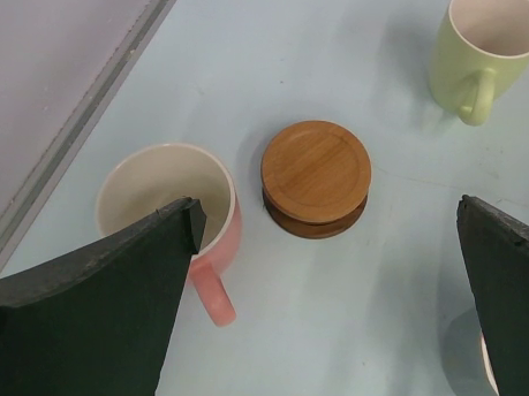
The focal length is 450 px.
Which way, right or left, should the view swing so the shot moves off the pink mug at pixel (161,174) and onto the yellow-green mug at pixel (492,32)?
right

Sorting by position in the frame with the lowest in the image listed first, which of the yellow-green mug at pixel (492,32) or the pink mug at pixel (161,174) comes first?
the pink mug

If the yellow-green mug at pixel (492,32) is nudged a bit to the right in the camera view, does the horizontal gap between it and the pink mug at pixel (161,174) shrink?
no

